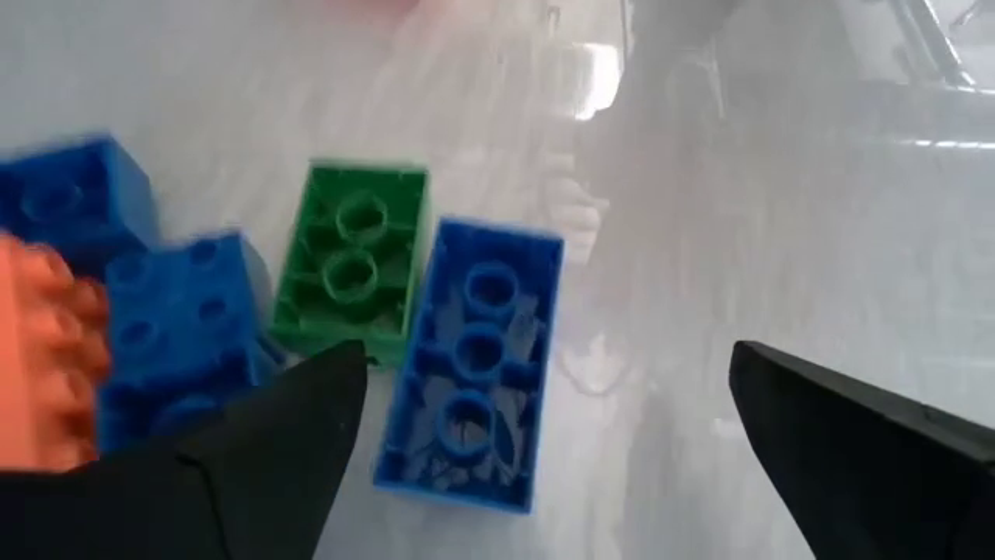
Is the separation between the orange block seen at (53, 304) and the tool tip below 20 cm? Write 1 for yes and 0 for no.
1
What's the left-right separation from the fingertips to the green block seen at (350, 274)?
Left by 4.7 cm
fingers to the long blue block seen at (188, 293) how far
Roughly 8.5 cm
